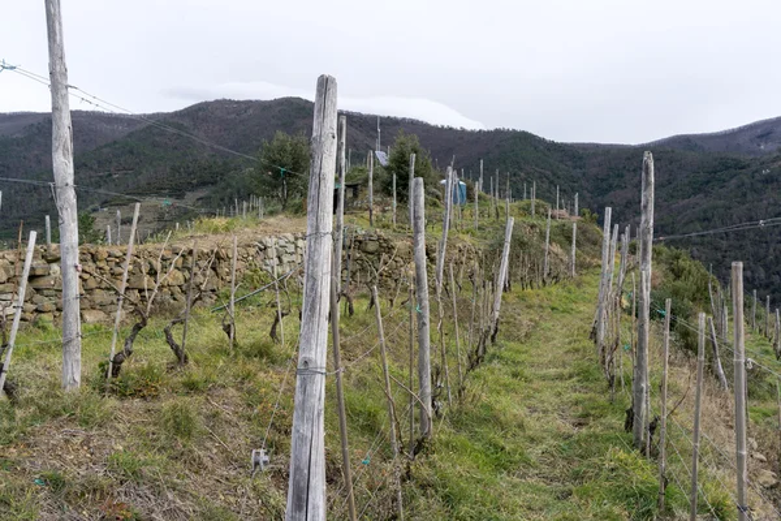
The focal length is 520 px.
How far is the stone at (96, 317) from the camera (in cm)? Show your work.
Endpoints: (81, 316), (107, 316)
Real size ≈ 39.7 cm
Size in pixels = 107 - 81 = 26 px
Depth = focal length * real size / size in pixels = 520 * 39.7 / 26 = 794.0 cm
